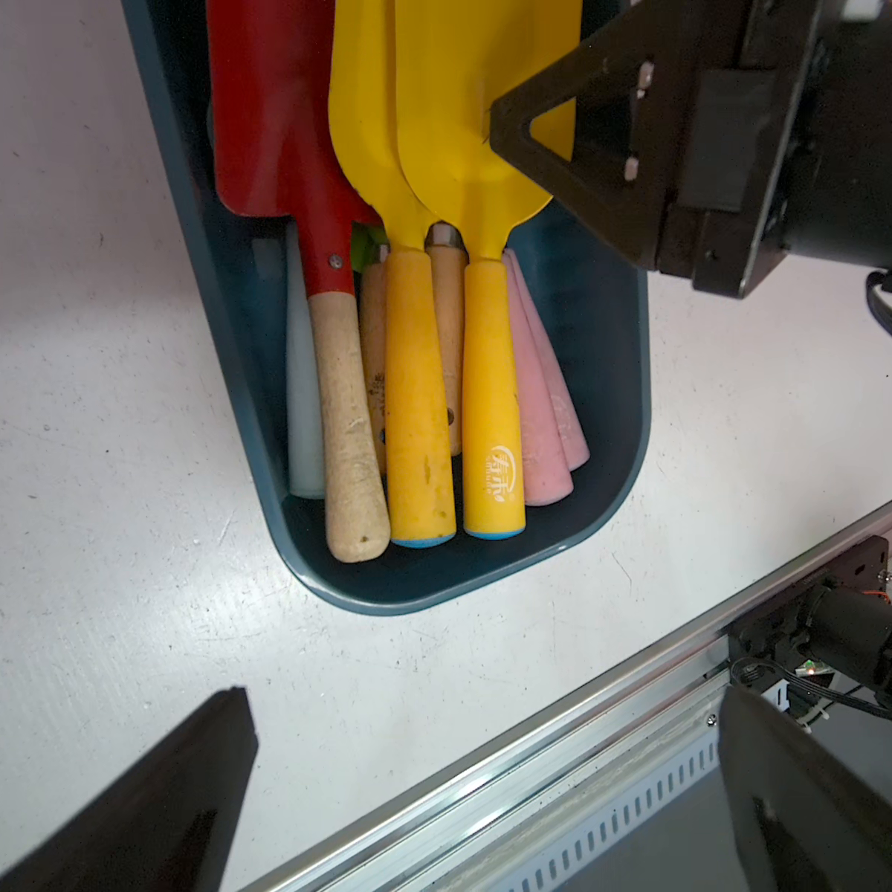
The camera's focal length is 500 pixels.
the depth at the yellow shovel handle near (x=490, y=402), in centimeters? About 19.1 cm from the camera.
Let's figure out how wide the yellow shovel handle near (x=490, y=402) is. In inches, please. 0.8 in or so.
